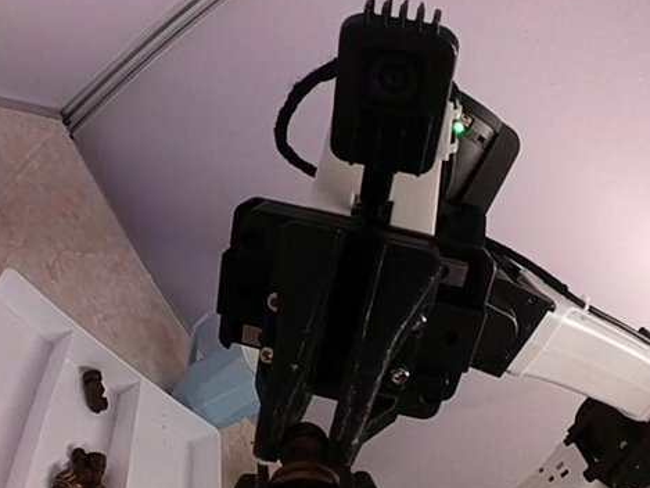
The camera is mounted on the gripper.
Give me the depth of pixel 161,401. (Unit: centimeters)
Somewhere near 42.7 centimeters.
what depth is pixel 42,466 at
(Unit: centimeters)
Its depth is about 28.7 centimeters.
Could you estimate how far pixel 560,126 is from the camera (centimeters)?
About 58.5 centimeters.
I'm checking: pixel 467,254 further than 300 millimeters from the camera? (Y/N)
N
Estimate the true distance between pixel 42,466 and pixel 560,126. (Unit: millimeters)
That's roughly 673 millimeters.
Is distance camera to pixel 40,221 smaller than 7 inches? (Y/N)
N
